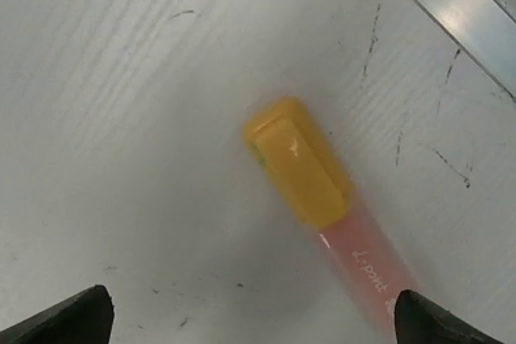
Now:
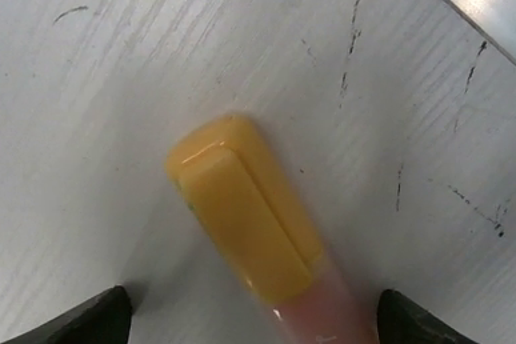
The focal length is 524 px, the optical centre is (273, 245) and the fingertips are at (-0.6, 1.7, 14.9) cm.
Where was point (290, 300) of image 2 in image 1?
[331, 225]
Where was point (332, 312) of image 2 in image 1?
[363, 233]
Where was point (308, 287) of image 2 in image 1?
[345, 215]
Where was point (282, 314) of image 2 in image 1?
[325, 236]
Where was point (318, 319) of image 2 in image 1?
[353, 239]
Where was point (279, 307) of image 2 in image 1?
[323, 231]
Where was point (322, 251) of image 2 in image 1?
[350, 190]
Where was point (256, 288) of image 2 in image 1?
[309, 218]
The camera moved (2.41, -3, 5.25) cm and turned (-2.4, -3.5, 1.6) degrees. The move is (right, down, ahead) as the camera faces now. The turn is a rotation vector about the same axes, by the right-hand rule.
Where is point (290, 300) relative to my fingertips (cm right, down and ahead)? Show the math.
Same point in image 1: (331, 225)
Lens distortion: small
Without the rotation = (331, 225) rotated by (2.4, 3.5, -1.6) degrees = (363, 201)
Shift in y = 201 - 300 = -99 px
Pixels from centre = 201 - 245 = -44 px
Depth = (focal length * move down - pixels from centre * move ahead) / shift = (524 * (-3) - (-44) * 5.25) / (-99) = (-1572 - (-231)) / (-99) = -1341 / (-99) = 13.5 cm
Right of the camera = (x - centre x) * depth / focal length = (290 - 273) * 13.5 / 524 = 0.4 cm
Down from the camera = (y - centre y) * depth / focal length = (300 - 245) * 13.5 / 524 = 1.4 cm
Offset = (right, down, depth) - fingertips = (0.4, 1.4, 13.5) - (-0.6, 1.7, 14.9) = (1.0, -0.3, -1.4) cm
Between the fingers? maybe
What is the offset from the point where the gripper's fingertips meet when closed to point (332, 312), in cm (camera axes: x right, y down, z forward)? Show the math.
Same point in image 1: (363, 233)
Lens distortion: small
Without the rotation = (363, 233) rotated by (2.4, 3.5, -1.6) degrees = (396, 208)
Shift in y = 208 - 312 = -104 px
Pixels from centre = 208 - 245 = -37 px
Depth = (focal length * move down - pixels from centre * move ahead) / shift = (524 * (-3) - (-37) * 5.25) / (-104) = (-1572 - (-194.25)) / (-104) = -1377.75 / (-104) = 13.2 cm
Right of the camera = (x - centre x) * depth / focal length = (332 - 273) * 13.2 / 524 = 1.5 cm
Down from the camera = (y - centre y) * depth / focal length = (312 - 245) * 13.2 / 524 = 1.7 cm
Offset = (right, down, depth) - fingertips = (1.5, 1.7, 13.2) - (-0.6, 1.7, 14.9) = (2.1, 0.0, -1.7) cm
Between the fingers? maybe
